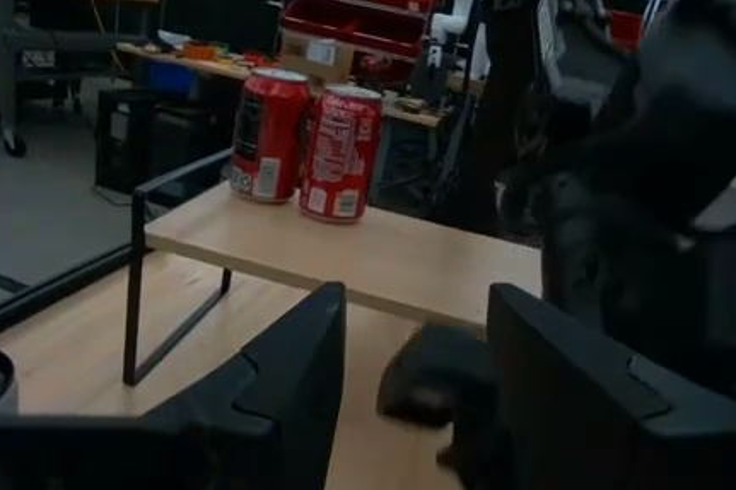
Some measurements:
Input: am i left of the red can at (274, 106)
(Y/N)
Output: N
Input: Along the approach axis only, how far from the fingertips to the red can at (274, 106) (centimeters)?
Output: Approx. 41.4 centimeters.
